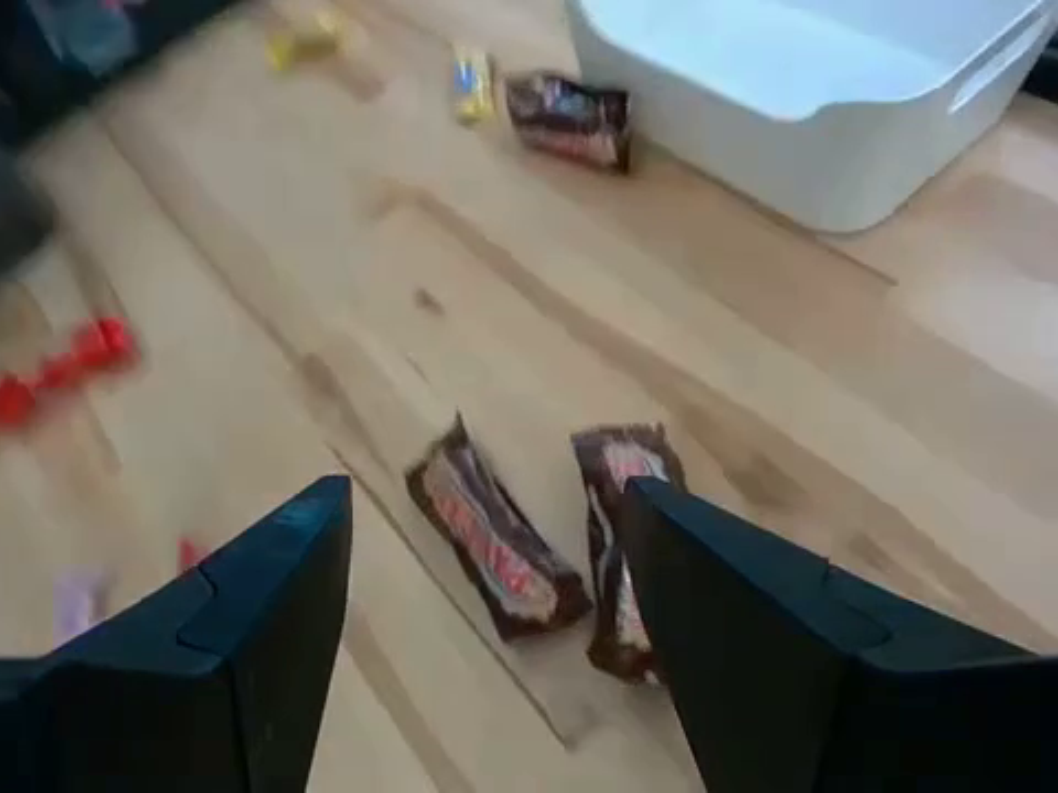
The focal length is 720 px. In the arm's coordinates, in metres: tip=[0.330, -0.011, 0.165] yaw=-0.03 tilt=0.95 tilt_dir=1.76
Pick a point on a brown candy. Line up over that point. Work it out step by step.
Brown candy: pixel (525, 582)
Going straight down, the gripper lands at: (607, 705)
Gap right in the image ≈ -0.022 m
Gap up in the image ≈ 0.038 m
Image right, in the arm's axes = (cos(yaw), sin(yaw)) = (cos(-0.03), sin(-0.03)) = (1.000, -0.030)
Image up, in the arm's axes = (-sin(yaw), cos(yaw)) = (0.030, 1.000)
Move = gap right · image right + gap up · image up = -0.022 · (1.000, -0.030) + 0.038 · (0.030, 1.000) = (-0.021, 0.039) m
Target = tip + move = (0.330, -0.011) + (-0.021, 0.039) = (0.309, 0.028) m
Distance to move = √((-0.021)² + 0.039²) = 0.044 m
Lined up before the move (within 0.02 m)? 0.044 ≥ 0.02, so no
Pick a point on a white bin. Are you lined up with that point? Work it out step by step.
White bin: pixel (816, 139)
Going straight down, the gripper lands at: (607, 705)
Gap right in the image ≈ 0.109 m
Gap up in the image ≈ 0.195 m
Image right, in the arm's axes = (cos(yaw), sin(yaw)) = (cos(-0.03), sin(-0.03)) = (1.000, -0.030)
Image up, in the arm's axes = (-sin(yaw), cos(yaw)) = (0.030, 1.000)
Move = gap right · image right + gap up · image up = 0.109 · (1.000, -0.030) + 0.195 · (0.030, 1.000) = (0.115, 0.192) m
Target = tip + move = (0.330, -0.011) + (0.115, 0.192) = (0.445, 0.181) m
Distance to move = √(0.115² + 0.192²) = 0.224 m
Lined up (within 0.02 m)? 0.224 ≥ 0.02, so no
